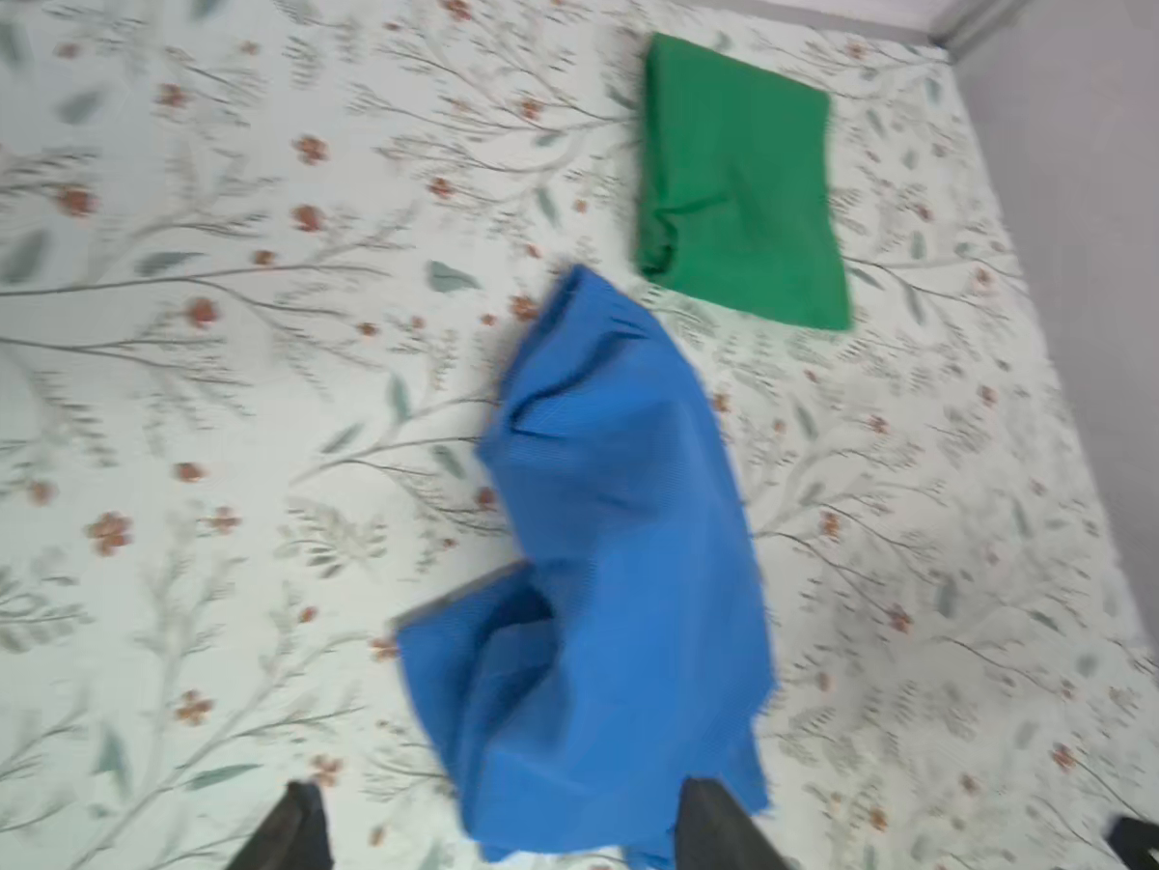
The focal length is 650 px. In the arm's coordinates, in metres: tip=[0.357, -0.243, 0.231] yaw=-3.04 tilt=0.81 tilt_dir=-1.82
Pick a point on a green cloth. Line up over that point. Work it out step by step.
Green cloth: at (736, 242)
Going straight down, the gripper lands at: (340, 708)
Gap right in the picture ≈ 0.220 m
Gap up in the picture ≈ 0.251 m
Picture right, in the arm's axes = (cos(yaw), sin(yaw)) = (cos(-3.04), sin(-3.04)) = (-0.995, -0.101)
Picture up, in the arm's axes = (-sin(yaw), cos(yaw)) = (0.101, -0.995)
Move = gap right · picture right + gap up · picture up = 0.220 · (-0.995, -0.101) + 0.251 · (0.101, -0.995) = (-0.194, -0.272) m
New position = tip + move = (0.357, -0.243) + (-0.194, -0.272) = (0.163, -0.515) m
Distance to move = √((-0.194)² + (-0.272)²) = 0.334 m
Lined up to begin with (within 0.02 m)? 0.334 ≥ 0.02, so no
